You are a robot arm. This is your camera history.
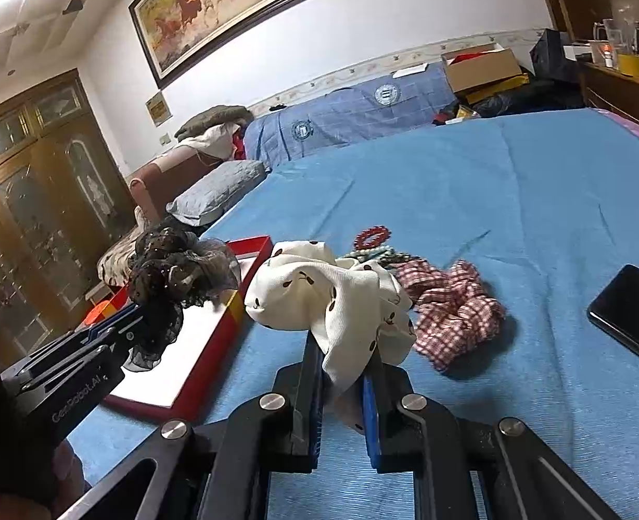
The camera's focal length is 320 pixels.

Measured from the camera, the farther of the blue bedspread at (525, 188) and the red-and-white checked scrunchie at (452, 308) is the blue bedspread.
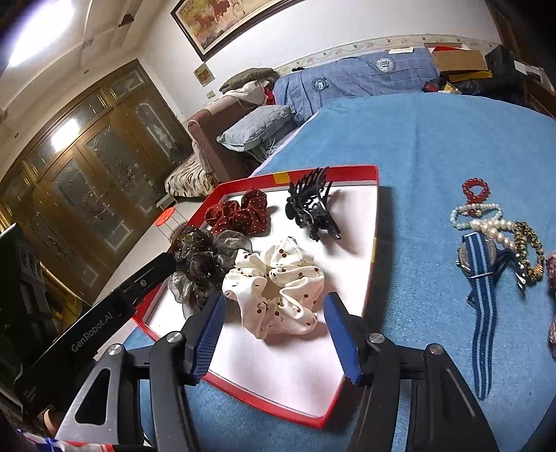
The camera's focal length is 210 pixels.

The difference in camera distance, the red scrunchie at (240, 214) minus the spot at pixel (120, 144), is -2142 mm.
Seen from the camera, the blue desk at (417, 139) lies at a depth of 264 mm.
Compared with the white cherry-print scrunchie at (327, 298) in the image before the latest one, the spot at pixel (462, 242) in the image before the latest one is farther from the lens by 193 mm.
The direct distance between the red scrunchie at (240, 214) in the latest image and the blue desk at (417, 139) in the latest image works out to 307 mm.
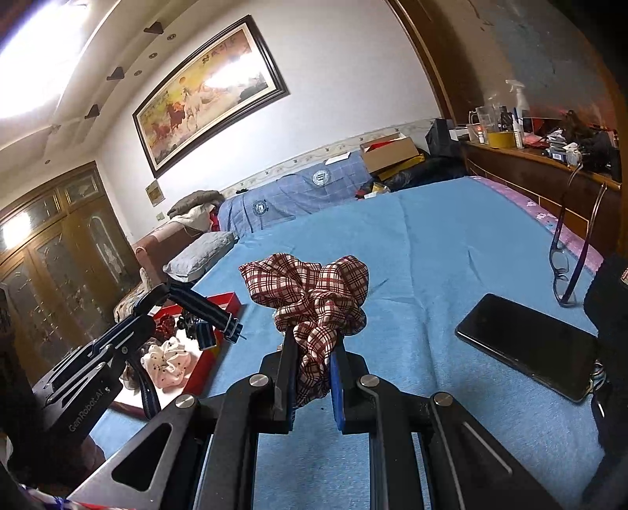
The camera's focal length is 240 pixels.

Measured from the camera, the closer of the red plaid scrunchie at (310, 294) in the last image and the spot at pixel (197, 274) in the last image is the red plaid scrunchie at (310, 294) in the last image.
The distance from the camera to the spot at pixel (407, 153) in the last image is 1198 mm.
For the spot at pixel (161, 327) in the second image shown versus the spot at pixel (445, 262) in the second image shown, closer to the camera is the spot at pixel (445, 262) in the second image shown.
